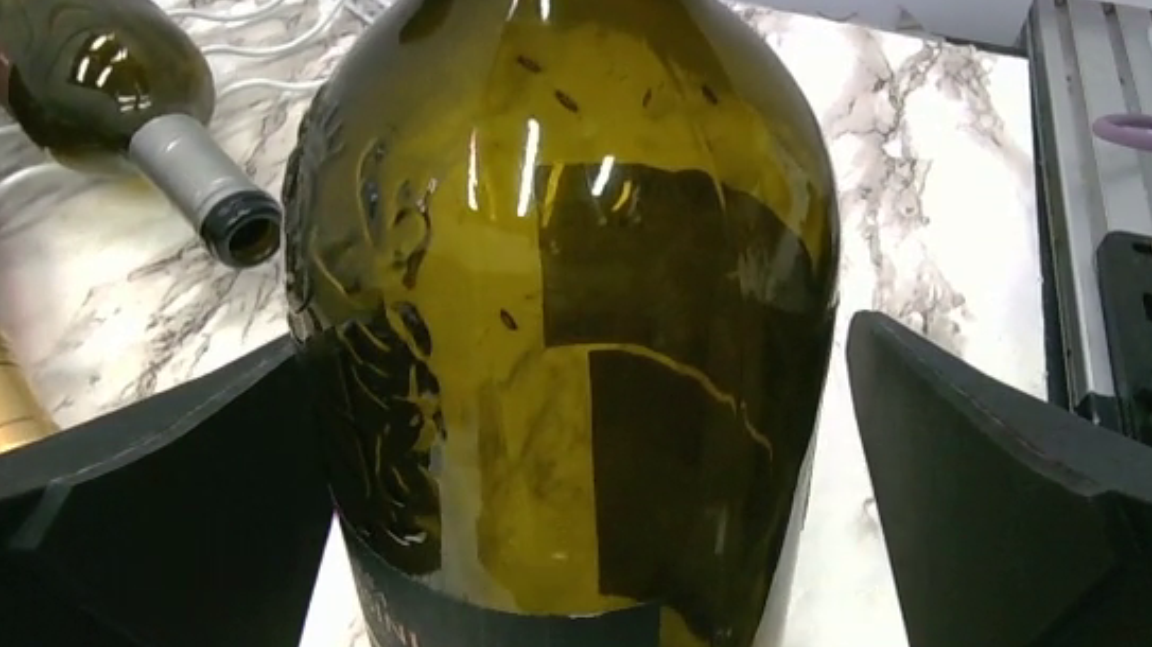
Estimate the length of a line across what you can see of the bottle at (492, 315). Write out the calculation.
Physical span ≈ 6.7 cm
Endpoints: (291, 315), (832, 315)
Span in pixels = 832 − 291 = 541 px
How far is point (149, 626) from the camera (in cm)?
8.6
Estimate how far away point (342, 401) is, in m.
0.096
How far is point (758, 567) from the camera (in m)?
0.111
